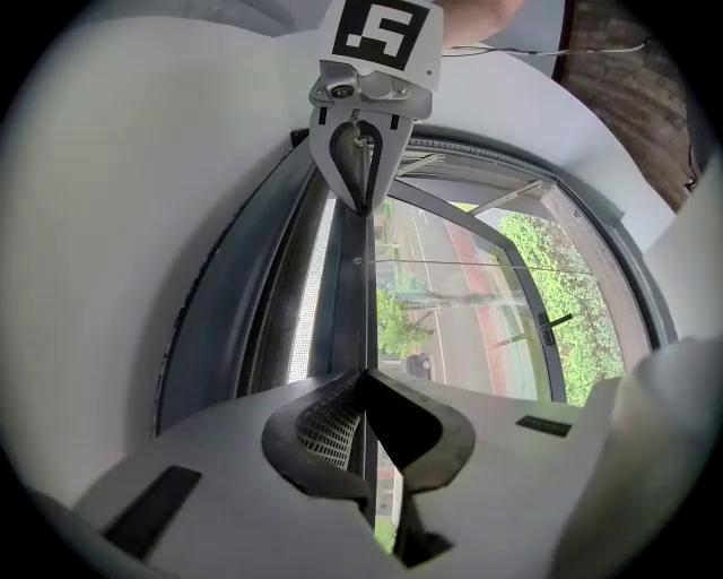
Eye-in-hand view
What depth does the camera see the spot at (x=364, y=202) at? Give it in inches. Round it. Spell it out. Seven inches
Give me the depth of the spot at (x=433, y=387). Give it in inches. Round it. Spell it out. Three inches
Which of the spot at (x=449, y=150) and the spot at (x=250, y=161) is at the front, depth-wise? The spot at (x=250, y=161)
